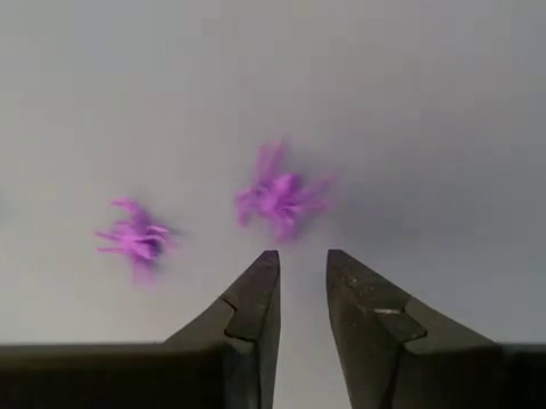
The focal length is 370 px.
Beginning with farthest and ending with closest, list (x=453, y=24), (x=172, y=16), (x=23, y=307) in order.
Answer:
(x=23, y=307)
(x=172, y=16)
(x=453, y=24)

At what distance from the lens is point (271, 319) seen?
71 mm

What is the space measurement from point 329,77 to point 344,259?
0.172ft

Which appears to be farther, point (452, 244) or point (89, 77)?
point (89, 77)

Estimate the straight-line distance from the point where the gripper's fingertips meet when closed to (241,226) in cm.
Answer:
2.9

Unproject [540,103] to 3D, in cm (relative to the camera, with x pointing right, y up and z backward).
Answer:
(6.7, 2.5, -9.2)

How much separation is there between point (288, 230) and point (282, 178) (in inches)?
0.66

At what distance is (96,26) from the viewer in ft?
0.43

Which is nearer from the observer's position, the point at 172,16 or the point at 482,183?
the point at 482,183

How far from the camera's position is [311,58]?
108mm

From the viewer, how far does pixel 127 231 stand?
14.1cm

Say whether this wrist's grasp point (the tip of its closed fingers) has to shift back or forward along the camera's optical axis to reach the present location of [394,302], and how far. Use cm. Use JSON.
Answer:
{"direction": "back", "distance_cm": 4.0}

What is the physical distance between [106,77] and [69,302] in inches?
3.84

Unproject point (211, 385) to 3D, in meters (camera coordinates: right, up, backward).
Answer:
(-0.006, -0.018, -0.036)

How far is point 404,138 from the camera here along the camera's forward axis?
104mm

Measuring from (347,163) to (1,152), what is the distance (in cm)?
14.6

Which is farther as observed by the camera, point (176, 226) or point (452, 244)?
point (176, 226)

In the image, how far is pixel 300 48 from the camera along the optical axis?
4.28 inches

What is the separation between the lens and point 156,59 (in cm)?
12.5

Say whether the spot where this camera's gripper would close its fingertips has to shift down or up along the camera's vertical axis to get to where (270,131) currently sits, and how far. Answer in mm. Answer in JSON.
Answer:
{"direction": "up", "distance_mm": 42}

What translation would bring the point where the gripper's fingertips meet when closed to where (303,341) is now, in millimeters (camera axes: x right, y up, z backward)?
(0, -28, -18)

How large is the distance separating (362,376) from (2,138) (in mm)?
166

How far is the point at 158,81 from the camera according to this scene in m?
0.13

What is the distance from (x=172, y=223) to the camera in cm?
13.5

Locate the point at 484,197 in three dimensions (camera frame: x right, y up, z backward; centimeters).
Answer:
(5.7, 0.2, -10.0)

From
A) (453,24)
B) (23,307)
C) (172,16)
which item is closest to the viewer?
(453,24)
